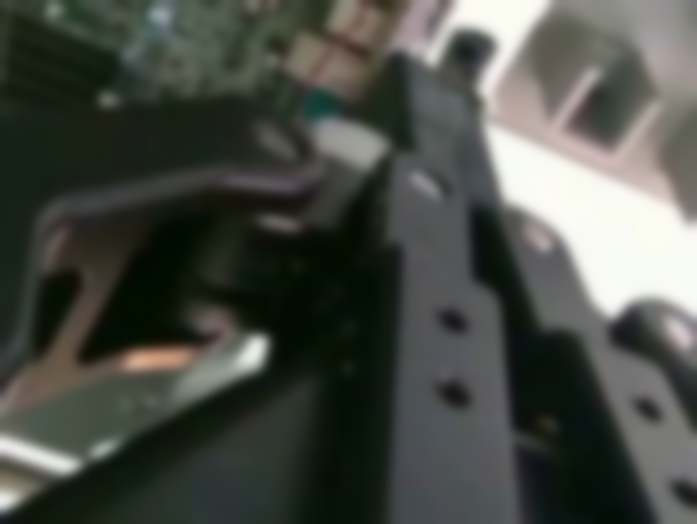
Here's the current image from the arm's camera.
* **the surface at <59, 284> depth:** 0.096 m.
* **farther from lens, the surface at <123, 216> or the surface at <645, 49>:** The surface at <645, 49>.
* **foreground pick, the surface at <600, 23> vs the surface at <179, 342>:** The surface at <179, 342>.
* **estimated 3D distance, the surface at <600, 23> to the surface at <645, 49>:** 0.021 m.
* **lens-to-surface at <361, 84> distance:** 0.335 m.
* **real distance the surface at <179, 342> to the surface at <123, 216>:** 0.020 m.
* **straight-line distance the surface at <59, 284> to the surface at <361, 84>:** 0.250 m.
